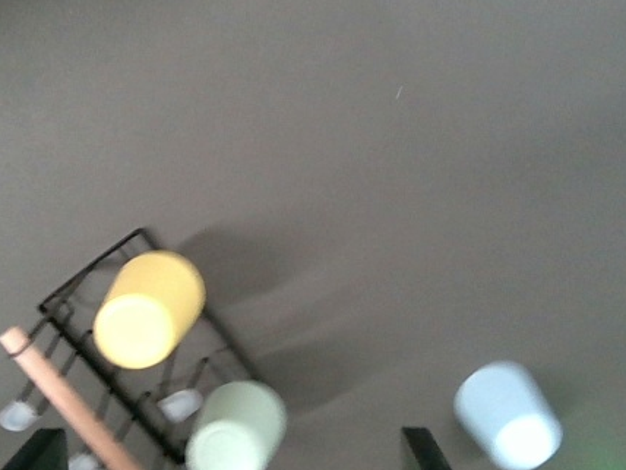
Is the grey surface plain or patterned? Plain, with a small pale mark
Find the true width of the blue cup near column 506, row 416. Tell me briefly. Best guess: 0.078 m.
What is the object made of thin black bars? A wire rack
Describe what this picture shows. Pastel yellow and green cups sit on a black wire rack with a wooden handle, while a light blue cup sits apart on a plain grey surface.
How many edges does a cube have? Twelve
